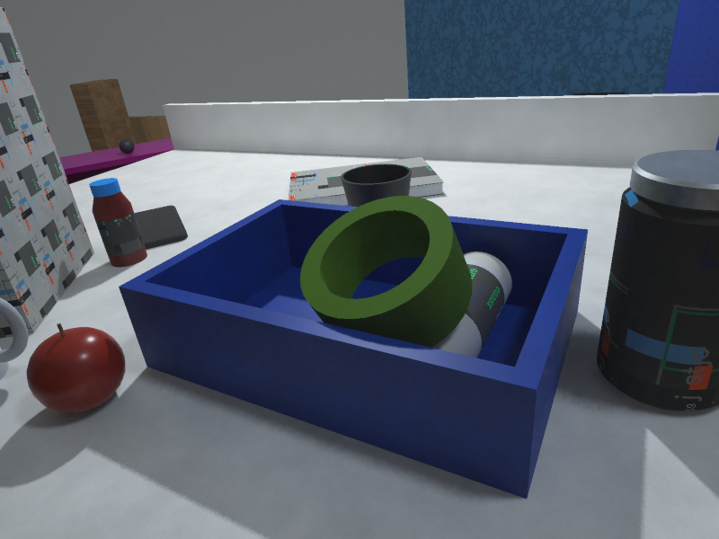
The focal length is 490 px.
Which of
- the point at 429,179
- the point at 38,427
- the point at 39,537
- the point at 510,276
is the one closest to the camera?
the point at 39,537

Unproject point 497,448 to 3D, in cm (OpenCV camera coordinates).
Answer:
(7.2, 9.4, 25.6)

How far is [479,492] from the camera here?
26.8 centimetres

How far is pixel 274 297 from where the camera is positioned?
1.569 ft

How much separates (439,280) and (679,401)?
16.5 centimetres

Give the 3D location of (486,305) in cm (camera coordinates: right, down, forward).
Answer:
(9.2, 2.6, 35.4)

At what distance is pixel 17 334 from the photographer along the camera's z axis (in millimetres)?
382

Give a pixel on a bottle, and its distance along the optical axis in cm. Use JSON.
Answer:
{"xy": [117, 224], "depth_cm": 56.4}

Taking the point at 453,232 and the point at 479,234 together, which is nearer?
the point at 453,232

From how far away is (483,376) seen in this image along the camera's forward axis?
9.45 inches

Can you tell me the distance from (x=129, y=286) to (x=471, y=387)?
261 mm

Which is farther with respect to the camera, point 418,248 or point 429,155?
point 429,155

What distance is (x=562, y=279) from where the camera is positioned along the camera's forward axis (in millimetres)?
316

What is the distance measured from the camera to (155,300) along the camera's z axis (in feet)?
1.151

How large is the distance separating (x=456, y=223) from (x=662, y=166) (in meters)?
0.169

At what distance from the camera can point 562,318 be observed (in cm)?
29.2

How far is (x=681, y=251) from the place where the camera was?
0.260m

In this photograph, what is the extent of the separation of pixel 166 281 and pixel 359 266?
15.5 centimetres

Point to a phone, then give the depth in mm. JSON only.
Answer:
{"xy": [160, 226], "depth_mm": 676}
